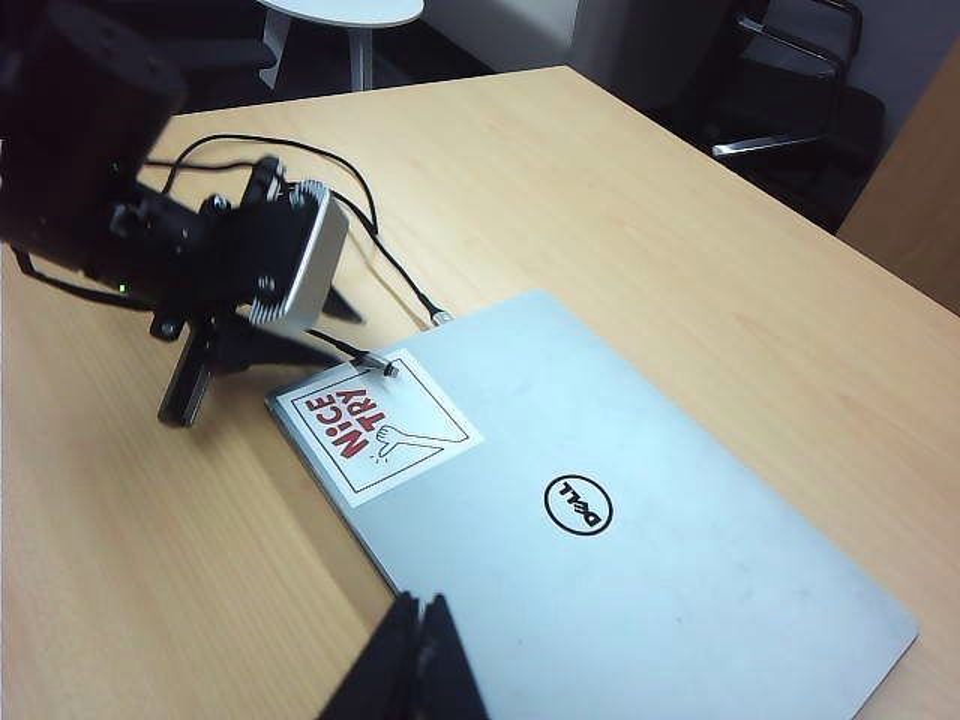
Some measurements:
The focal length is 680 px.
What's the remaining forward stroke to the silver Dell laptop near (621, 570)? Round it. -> ~19cm
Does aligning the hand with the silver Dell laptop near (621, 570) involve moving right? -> yes
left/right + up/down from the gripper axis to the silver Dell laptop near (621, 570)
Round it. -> right by 8cm, down by 21cm
